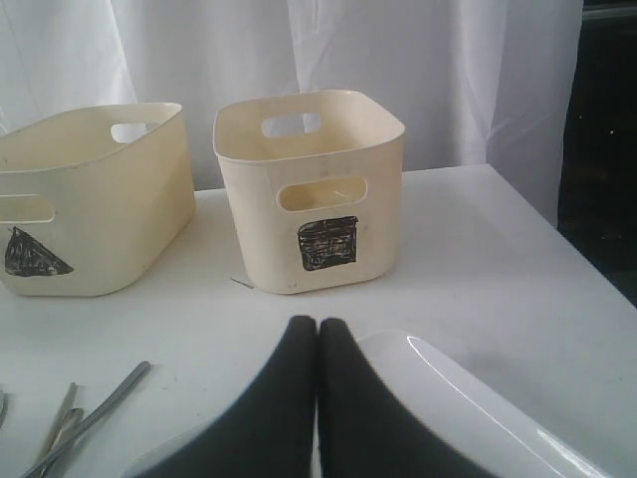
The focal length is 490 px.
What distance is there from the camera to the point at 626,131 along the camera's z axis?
3.904 ft

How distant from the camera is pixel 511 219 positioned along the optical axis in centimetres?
57.9

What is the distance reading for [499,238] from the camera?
54.2 centimetres

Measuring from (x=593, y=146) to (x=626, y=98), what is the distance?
128mm

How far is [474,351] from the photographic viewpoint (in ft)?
1.28

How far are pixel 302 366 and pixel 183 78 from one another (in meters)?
0.71

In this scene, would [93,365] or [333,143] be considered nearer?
[93,365]

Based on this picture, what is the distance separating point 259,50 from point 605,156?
3.097 ft

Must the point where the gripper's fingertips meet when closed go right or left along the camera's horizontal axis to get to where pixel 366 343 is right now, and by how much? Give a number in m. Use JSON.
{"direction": "right", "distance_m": 0.040}

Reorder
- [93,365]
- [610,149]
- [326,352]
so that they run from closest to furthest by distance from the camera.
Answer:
[326,352] < [93,365] < [610,149]

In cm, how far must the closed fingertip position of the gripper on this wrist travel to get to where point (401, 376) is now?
27.1

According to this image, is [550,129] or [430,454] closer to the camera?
[430,454]

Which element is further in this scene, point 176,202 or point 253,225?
point 176,202

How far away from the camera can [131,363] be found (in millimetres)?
421

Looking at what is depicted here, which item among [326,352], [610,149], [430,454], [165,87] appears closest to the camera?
[430,454]

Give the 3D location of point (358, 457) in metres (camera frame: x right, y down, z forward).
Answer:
(0.005, 0.031, 0.063)

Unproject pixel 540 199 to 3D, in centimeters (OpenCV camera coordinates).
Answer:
(36.6, -3.1, 80.9)

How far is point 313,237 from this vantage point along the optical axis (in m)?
0.45

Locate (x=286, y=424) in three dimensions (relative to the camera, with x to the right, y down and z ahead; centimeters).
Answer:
(-0.5, 3.1, 7.3)

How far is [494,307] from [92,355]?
0.36m

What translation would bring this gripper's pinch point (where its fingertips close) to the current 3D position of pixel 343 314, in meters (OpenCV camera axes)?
(0.025, 0.056, 0.329)

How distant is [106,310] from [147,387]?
13.9 cm

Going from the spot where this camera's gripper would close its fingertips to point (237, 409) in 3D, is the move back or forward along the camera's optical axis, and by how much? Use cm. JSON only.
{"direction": "back", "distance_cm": 4.2}

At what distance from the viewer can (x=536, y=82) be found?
71.5 centimetres

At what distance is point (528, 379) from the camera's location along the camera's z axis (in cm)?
35.7

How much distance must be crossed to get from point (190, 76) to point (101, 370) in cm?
45.8

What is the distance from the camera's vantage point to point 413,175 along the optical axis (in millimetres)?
730
